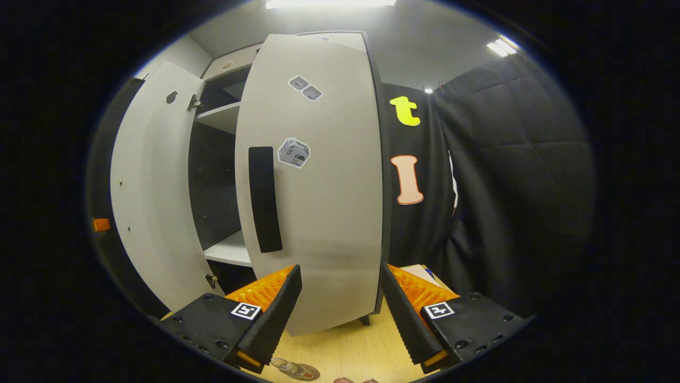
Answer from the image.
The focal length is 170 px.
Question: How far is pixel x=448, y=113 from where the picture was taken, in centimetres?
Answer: It's roughly 80.9 centimetres from the lens.

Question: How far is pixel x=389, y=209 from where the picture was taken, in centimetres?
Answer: It's roughly 33.9 centimetres from the lens.

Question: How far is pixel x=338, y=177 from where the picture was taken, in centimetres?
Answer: It's roughly 30.5 centimetres from the lens.

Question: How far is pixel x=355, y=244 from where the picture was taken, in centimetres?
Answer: It's roughly 33.2 centimetres from the lens.

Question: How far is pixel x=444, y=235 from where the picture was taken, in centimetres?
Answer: It's roughly 92.4 centimetres from the lens.

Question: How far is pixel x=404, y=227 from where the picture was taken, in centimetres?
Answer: It's roughly 92.1 centimetres from the lens.

